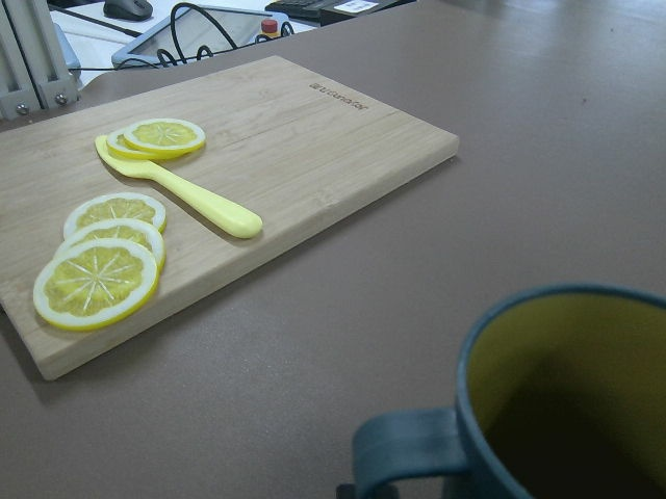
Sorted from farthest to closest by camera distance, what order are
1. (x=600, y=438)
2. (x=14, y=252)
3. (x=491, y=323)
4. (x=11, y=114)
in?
(x=11, y=114), (x=14, y=252), (x=600, y=438), (x=491, y=323)

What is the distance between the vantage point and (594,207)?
35.0 cm

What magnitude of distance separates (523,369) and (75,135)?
358mm

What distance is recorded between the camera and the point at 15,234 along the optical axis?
0.280m

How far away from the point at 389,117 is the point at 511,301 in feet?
0.979

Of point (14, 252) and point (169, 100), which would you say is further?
point (169, 100)

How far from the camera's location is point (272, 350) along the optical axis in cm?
24.4

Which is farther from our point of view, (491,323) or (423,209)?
(423,209)

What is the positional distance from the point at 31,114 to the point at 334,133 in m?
0.262

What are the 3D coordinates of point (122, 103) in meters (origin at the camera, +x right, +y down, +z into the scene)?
(-0.181, -0.128, 0.414)

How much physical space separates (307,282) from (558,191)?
21.1 centimetres

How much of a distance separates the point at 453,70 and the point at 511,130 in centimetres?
14.4

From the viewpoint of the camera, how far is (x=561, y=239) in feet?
1.050

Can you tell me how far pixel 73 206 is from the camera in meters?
0.301

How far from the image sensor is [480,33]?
0.648 metres

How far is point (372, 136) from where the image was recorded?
0.383m

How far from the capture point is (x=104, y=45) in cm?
82.1

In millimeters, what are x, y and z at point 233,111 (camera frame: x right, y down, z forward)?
(-84, -119, 408)

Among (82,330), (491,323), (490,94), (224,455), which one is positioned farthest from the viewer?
(490,94)

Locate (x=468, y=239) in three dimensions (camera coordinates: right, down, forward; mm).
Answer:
(88, -8, 317)

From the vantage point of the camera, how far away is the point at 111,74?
490 millimetres

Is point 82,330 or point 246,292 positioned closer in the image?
point 82,330
